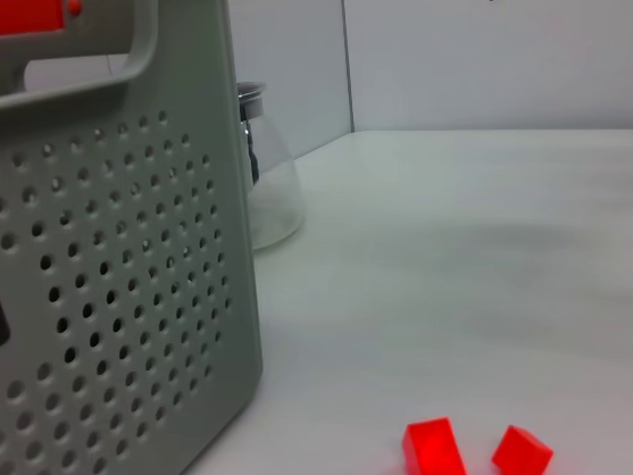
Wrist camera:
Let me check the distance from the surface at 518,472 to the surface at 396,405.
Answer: 7.0 centimeters
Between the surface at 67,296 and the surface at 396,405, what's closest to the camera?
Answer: the surface at 67,296
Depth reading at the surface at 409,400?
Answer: 31.7 centimeters
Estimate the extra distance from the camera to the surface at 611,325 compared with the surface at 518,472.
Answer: 10.6 centimeters
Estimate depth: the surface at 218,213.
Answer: 27.5 centimeters
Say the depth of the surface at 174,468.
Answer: 26.4 centimeters
